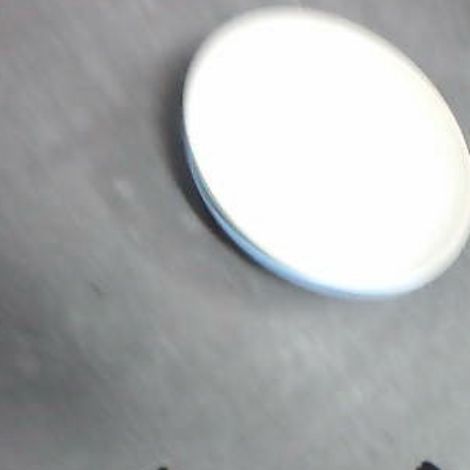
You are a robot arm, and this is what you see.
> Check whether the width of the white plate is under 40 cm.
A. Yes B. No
A
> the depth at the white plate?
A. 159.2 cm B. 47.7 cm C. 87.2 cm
B
